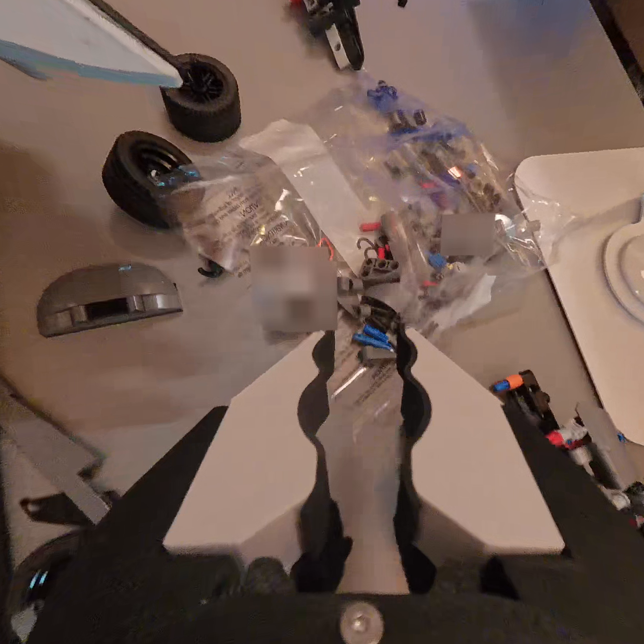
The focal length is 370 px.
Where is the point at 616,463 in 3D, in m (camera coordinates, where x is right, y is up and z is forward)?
(0.148, -0.071, 0.163)

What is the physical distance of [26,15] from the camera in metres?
0.099

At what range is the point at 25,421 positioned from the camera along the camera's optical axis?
0.601ft

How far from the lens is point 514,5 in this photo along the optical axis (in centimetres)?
35.5

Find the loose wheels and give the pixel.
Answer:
(202, 101)

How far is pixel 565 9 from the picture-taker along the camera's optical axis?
1.196 ft

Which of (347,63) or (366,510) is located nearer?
(366,510)

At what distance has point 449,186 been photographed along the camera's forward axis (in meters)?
0.260

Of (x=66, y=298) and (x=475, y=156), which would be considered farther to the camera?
(x=475, y=156)

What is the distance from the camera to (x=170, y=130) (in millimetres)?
261

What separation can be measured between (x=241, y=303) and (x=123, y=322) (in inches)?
2.39

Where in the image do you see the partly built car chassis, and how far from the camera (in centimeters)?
(572, 442), 17.7 centimeters

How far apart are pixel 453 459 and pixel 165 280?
187mm

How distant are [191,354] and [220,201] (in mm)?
82

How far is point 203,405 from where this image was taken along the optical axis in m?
0.201

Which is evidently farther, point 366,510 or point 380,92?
point 380,92

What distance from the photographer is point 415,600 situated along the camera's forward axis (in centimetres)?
4.6

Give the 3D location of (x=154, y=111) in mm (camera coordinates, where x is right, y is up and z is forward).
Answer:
(-100, 126, 264)

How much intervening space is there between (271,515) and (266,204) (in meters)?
0.182
